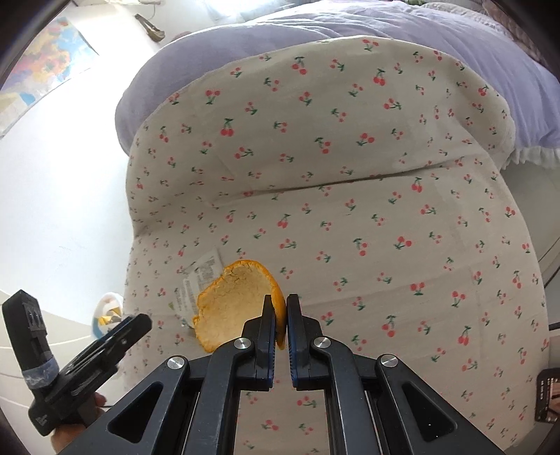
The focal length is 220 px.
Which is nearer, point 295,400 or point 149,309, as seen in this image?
point 295,400

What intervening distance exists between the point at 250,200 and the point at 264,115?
4.52 inches

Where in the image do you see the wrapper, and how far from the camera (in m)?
[200, 277], 0.251 m

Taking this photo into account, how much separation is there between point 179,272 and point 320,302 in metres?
0.19

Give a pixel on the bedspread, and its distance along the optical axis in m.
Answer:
(350, 158), 0.191 m

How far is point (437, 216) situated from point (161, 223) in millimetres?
392

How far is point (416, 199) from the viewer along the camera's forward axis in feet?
0.61

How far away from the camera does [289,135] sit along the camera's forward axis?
17.7cm

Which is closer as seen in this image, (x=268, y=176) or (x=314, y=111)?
(x=314, y=111)

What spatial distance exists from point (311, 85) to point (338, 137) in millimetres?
55

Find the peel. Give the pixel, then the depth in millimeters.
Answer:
(235, 298), 133 millimeters

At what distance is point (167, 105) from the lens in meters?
0.16

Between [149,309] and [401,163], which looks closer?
[401,163]

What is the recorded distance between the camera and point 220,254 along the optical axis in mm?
252

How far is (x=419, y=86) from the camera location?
0.455 feet

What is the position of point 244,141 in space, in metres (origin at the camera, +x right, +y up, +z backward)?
(-0.035, 0.097, -0.182)

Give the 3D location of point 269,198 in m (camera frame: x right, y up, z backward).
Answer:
(-0.014, 0.055, -0.249)

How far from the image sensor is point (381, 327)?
161mm

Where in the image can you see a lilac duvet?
[292, 33]

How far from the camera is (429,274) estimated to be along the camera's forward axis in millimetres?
160

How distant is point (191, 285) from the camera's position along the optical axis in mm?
251
